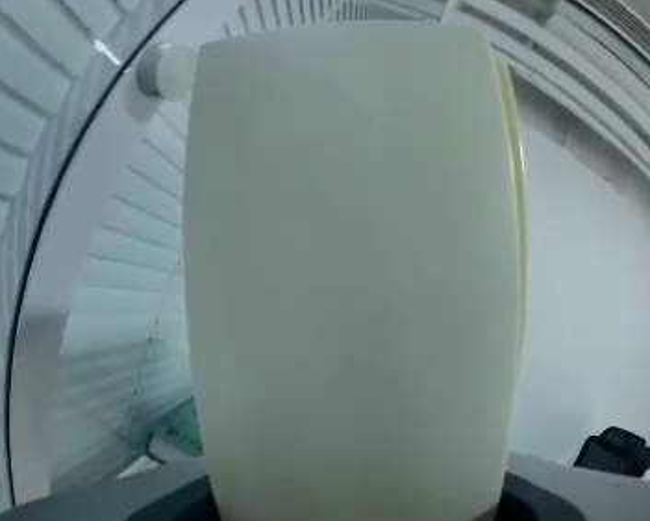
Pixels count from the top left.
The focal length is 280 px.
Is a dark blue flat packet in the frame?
no
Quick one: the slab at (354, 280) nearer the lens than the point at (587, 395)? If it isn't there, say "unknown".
yes
